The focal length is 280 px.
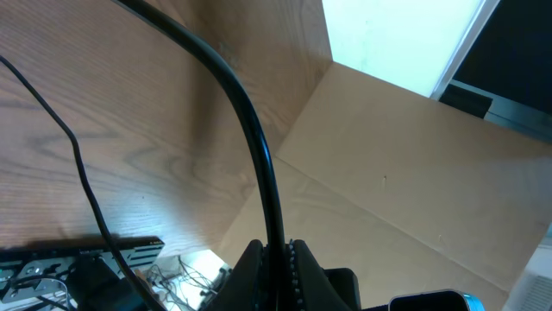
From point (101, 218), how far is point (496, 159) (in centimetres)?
99.6

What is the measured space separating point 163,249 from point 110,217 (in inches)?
9.43

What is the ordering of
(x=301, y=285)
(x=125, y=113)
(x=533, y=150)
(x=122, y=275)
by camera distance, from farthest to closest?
(x=533, y=150), (x=122, y=275), (x=125, y=113), (x=301, y=285)

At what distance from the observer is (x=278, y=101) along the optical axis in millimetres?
828

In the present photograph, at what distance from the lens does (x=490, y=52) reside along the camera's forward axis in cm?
67.4

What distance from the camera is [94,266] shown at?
456mm

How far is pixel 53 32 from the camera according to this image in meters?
0.303

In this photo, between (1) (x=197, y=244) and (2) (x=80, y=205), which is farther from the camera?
(1) (x=197, y=244)

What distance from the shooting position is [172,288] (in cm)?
257.0

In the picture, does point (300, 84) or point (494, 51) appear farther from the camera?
point (300, 84)

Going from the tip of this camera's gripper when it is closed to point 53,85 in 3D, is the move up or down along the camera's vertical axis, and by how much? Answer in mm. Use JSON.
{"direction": "up", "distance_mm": 116}

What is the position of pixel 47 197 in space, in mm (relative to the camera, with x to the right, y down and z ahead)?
(-325, 59, 391)

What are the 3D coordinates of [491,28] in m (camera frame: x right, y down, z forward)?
(0.472, -0.281, 0.614)

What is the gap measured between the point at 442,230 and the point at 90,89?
2.943 ft

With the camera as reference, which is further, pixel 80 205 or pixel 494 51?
pixel 494 51

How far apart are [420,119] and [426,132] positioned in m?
0.047

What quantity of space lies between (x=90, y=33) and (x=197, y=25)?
16.7 cm

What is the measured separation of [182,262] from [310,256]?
2949 mm

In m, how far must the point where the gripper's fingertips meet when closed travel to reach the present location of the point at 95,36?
0.376

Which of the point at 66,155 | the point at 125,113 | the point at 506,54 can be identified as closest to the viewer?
the point at 66,155

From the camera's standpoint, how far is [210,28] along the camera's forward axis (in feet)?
1.576

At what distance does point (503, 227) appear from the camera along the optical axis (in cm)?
75.9

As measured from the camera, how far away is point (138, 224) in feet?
1.908

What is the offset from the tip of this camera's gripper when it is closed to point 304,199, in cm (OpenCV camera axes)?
(8.8, 11.3, 85.5)

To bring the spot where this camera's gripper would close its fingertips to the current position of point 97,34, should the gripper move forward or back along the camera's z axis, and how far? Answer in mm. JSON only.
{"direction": "forward", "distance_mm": 244}

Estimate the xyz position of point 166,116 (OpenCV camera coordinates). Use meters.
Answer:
(-0.200, -0.070, 0.498)

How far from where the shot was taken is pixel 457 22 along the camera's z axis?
0.588m
